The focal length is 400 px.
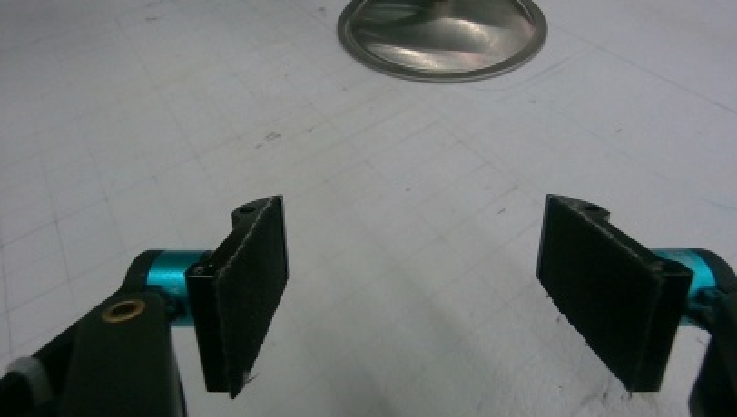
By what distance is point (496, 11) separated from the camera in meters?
0.271

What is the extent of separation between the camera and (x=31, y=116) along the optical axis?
0.245 metres

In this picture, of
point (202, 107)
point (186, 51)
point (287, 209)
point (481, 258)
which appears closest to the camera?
point (481, 258)

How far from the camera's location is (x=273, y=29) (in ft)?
0.962

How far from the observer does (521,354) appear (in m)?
0.141

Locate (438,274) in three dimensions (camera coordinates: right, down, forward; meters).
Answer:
(0.029, 0.027, 0.162)

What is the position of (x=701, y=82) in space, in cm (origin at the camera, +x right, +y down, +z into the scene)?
(19.4, -7.4, 22.7)

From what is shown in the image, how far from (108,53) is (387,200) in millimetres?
247

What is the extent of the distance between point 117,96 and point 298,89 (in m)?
0.118

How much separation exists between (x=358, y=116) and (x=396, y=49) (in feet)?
0.214

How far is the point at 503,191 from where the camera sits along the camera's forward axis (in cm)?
18.7

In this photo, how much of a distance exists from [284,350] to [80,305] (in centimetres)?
9.1

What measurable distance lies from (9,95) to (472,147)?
30.1 centimetres

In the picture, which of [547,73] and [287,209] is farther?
[547,73]

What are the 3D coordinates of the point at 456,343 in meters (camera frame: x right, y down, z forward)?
(0.032, 0.050, 0.145)

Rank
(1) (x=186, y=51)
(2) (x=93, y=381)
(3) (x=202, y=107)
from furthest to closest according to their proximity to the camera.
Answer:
(1) (x=186, y=51)
(3) (x=202, y=107)
(2) (x=93, y=381)

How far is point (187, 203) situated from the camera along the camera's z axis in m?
0.194

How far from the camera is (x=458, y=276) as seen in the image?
161 millimetres

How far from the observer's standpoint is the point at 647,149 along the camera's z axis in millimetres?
197

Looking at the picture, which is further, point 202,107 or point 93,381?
point 202,107

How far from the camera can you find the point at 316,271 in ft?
0.548

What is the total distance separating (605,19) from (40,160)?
371mm

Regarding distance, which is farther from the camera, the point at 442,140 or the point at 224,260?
the point at 442,140
